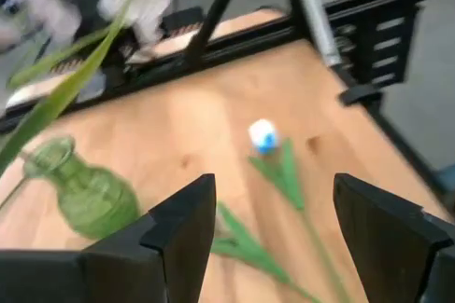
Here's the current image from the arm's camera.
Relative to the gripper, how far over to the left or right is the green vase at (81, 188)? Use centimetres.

18.2 cm to the left

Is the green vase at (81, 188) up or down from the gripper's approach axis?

down

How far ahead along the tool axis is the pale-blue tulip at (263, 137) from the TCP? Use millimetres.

266 mm

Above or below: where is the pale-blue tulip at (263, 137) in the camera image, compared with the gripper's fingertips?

above

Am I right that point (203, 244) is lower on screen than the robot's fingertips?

yes

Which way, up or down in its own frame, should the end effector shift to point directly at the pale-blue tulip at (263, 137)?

down

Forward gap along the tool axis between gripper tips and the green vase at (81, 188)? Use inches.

7.0 in

